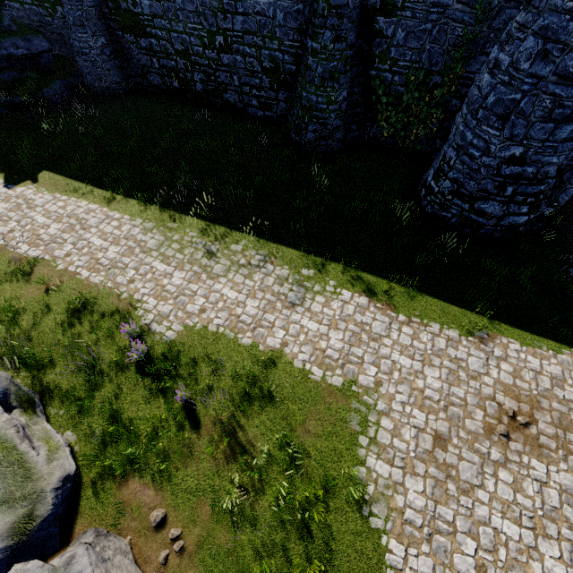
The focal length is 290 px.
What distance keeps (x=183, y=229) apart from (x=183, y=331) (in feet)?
14.1

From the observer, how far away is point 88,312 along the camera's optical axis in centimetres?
880

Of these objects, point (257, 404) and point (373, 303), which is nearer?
point (257, 404)

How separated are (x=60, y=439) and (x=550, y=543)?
1103cm

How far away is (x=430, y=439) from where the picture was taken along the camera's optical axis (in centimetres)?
703

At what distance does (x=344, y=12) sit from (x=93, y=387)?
14.7 meters

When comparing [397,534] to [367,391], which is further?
[367,391]

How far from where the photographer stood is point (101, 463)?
6.46 meters

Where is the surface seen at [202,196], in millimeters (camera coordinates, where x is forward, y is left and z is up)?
(11805, 3449, 3707)

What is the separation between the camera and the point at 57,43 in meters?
17.3

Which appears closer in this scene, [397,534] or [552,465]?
[397,534]

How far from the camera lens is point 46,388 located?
7.56 meters

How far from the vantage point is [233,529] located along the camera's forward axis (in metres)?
6.07

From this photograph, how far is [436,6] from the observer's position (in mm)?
9930

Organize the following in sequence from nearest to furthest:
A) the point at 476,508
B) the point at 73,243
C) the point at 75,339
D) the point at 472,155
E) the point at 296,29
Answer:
the point at 476,508 < the point at 75,339 < the point at 472,155 < the point at 73,243 < the point at 296,29

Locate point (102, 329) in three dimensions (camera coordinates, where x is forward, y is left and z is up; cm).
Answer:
(849, 545, -129)

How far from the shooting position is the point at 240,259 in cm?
1011

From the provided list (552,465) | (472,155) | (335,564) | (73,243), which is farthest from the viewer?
(73,243)

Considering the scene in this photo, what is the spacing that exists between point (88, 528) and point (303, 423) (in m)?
5.04

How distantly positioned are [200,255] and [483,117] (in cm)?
1007

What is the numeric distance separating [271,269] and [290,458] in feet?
18.4

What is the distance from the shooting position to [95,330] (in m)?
8.48

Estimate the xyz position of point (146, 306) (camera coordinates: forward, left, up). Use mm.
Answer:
(8969, 4386, -631)
